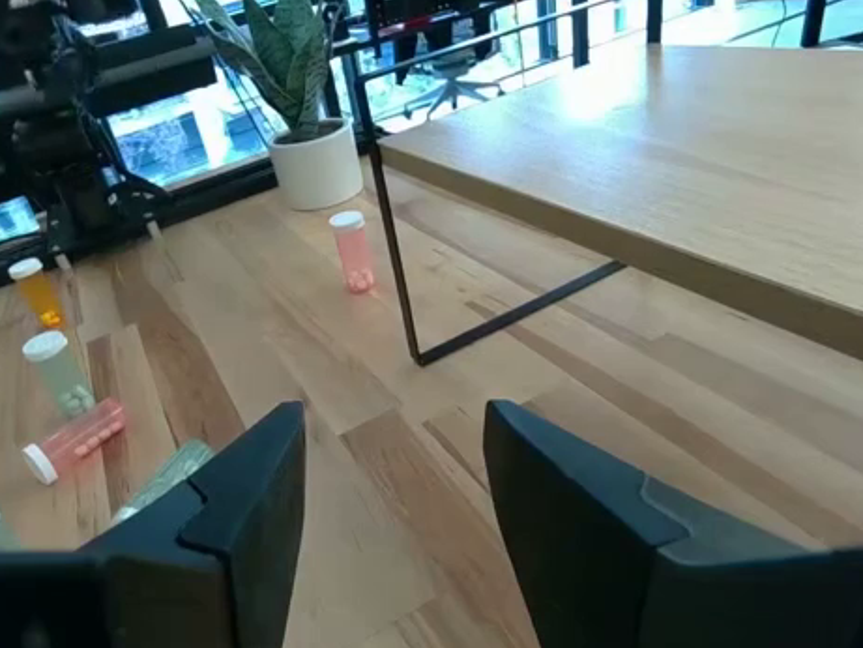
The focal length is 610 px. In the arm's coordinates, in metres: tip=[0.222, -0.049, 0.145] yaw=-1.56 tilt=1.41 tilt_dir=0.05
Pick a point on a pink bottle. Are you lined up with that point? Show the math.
Pink bottle: pixel (351, 251)
Going straight down, the gripper lands: below the picture
Offset right in the picture: about -0.035 m
Offset up in the picture: about 0.360 m
Picture right, in the arm's axes = (cos(yaw), sin(yaw)) = (cos(-1.56), sin(-1.56)) = (0.011, -1.000)
Picture up, in the arm's axes = (-sin(yaw), cos(yaw)) = (1.000, 0.011)
Move = offset right * picture right + offset up * picture up = -0.035 * (0.011, -1.000) + 0.360 * (1.000, 0.011) = (0.360, 0.039) m
New position = tip + move = (0.222, -0.049) + (0.360, 0.039) = (0.582, -0.010) m
Length of the move = sqrt(0.360^2 + 0.039^2) = 0.362 m
Lined up (within 0.02 m)? 0.362 >= 0.02, so no
